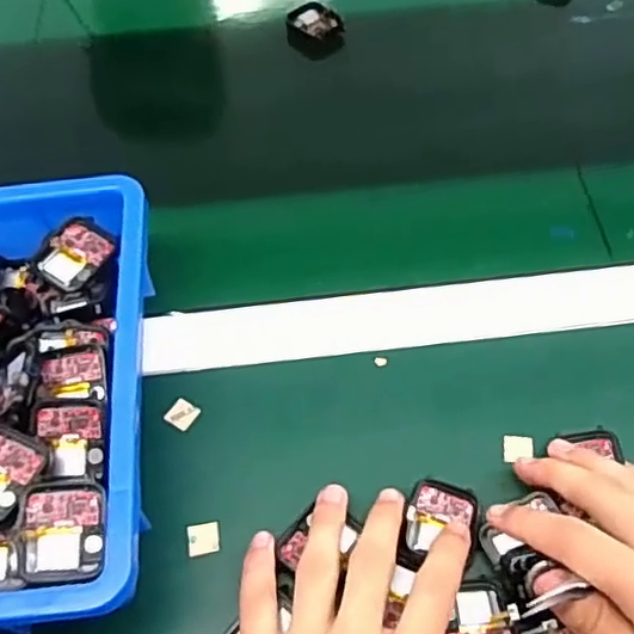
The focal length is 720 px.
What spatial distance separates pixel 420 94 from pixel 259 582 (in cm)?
53.6

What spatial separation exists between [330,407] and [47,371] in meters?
0.159

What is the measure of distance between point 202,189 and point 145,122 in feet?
0.449

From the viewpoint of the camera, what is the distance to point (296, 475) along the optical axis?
1.346ft

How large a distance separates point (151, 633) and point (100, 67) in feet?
2.775

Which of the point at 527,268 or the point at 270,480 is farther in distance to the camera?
the point at 527,268

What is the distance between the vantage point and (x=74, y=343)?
39.0cm

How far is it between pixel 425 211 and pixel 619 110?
1.561ft

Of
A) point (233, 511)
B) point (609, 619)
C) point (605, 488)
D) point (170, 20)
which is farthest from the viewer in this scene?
point (170, 20)

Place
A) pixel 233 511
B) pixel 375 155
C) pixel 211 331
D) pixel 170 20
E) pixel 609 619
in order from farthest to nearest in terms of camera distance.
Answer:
pixel 170 20 → pixel 375 155 → pixel 211 331 → pixel 233 511 → pixel 609 619

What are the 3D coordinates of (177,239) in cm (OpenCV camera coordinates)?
(-10.3, -5.7, 54.7)

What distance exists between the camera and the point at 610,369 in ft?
1.389

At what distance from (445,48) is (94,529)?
55.9 centimetres

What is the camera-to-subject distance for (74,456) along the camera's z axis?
0.352 meters

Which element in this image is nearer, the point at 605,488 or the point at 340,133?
the point at 605,488

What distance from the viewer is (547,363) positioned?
0.434 m

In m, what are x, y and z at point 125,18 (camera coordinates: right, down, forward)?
(-0.243, -0.381, 0.964)

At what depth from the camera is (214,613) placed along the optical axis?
14.03 inches

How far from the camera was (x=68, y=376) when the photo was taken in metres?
0.381

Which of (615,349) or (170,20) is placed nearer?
(615,349)

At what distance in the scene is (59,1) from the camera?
113.5cm

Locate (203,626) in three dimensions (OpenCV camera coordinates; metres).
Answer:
(-0.056, 0.152, 0.352)

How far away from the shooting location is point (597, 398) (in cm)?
42.0
